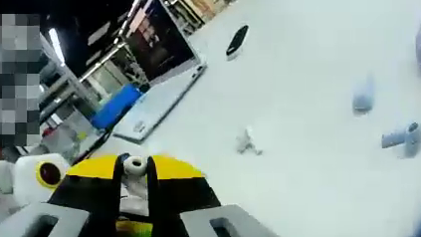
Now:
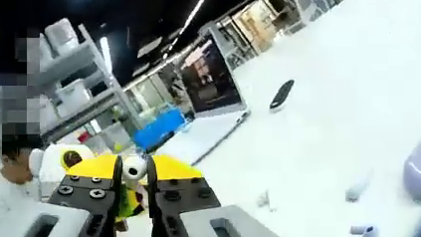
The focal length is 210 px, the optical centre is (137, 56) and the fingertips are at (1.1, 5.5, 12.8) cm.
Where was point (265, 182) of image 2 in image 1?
[239, 122]
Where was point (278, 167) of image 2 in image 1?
[251, 105]
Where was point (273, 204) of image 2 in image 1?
[258, 146]
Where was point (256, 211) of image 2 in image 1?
[237, 159]
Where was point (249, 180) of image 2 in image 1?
[219, 128]
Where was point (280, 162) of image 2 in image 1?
[252, 100]
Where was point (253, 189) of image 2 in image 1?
[227, 134]
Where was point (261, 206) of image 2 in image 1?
[242, 152]
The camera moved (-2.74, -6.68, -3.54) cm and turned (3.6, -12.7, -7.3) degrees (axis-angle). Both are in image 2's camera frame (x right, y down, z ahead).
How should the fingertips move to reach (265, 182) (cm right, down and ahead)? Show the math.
In image 1: (239, 122)
Lens distortion: too large to triangulate
Estimated depth: about 20.9 cm
Right of the camera: about 17.4 cm
Down from the camera: about 17.2 cm
Offset = (right, down, depth) - fingertips = (17.4, 17.2, 20.9) - (1.1, 5.5, 12.8) = (16.3, 11.7, 8.1) cm
Between the fingers? no
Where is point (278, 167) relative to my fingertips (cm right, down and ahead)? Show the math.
In image 1: (251, 105)
Lens distortion: too large to triangulate
Estimated depth: about 21.7 cm
Right of the camera: about 19.9 cm
Down from the camera: about 15.7 cm
Offset = (right, down, depth) - fingertips = (19.9, 15.7, 21.7) - (1.1, 5.5, 12.8) = (18.8, 10.2, 8.9) cm
Between the fingers? no
